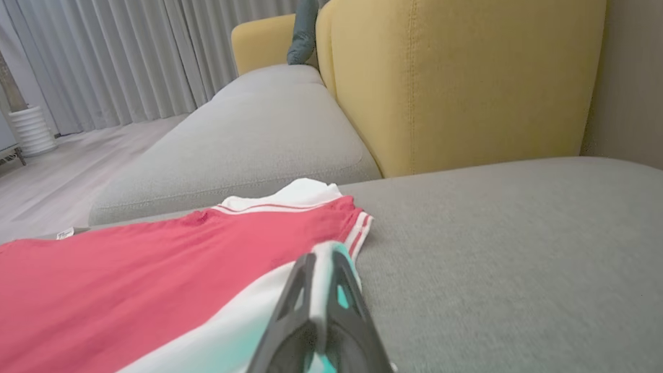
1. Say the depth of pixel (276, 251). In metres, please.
0.286 m
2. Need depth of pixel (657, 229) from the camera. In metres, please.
0.287 m
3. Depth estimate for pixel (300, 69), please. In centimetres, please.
227.2 cm
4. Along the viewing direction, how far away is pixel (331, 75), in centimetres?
163.8 cm
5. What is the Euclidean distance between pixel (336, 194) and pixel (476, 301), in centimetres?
19.4 cm
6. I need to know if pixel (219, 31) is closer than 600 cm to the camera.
Yep
